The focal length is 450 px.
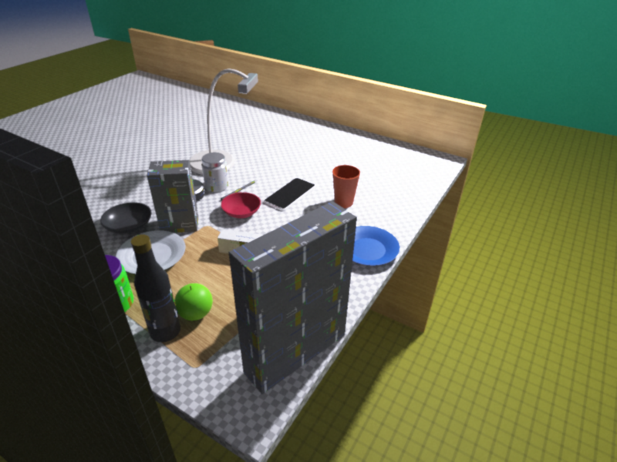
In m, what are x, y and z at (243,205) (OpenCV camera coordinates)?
(-0.178, -0.071, 1.230)

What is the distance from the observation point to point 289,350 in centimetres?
77.4

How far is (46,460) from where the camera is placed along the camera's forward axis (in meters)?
0.868

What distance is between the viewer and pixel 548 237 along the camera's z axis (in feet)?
8.394

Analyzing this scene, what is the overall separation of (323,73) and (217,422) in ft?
4.019

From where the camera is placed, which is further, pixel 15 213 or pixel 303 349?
pixel 303 349

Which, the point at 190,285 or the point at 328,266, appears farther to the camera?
the point at 190,285

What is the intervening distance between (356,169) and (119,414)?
0.932 meters

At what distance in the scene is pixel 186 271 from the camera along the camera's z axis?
1026mm

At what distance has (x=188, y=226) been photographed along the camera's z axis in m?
1.128

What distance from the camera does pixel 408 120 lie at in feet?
4.944

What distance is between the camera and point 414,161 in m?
1.447

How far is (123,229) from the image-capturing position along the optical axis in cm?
113.9

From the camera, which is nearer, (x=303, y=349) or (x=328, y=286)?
(x=328, y=286)

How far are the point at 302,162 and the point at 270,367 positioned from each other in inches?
31.91

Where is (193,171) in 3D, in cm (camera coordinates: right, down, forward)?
(-34.9, -18.1, 136.3)

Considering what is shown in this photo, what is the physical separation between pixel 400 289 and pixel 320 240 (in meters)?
1.341
